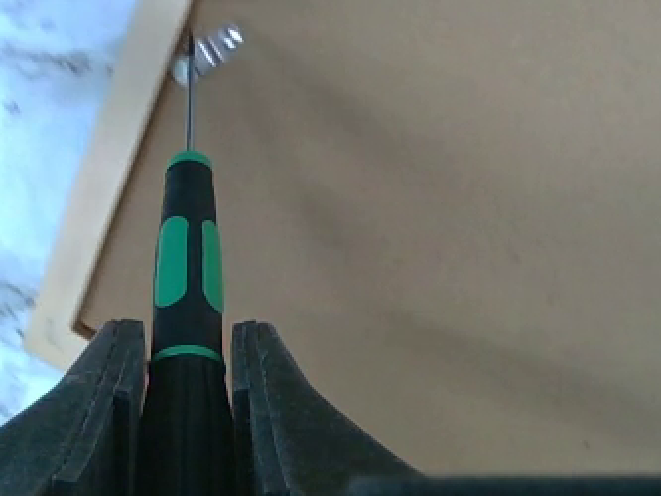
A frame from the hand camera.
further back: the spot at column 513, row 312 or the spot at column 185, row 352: The spot at column 513, row 312.
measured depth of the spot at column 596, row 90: 19.6 cm.
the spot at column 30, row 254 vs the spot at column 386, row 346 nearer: The spot at column 386, row 346.
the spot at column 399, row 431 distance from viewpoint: 22.4 cm.
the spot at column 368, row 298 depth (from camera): 21.9 cm.
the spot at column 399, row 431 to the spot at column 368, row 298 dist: 3.9 cm.
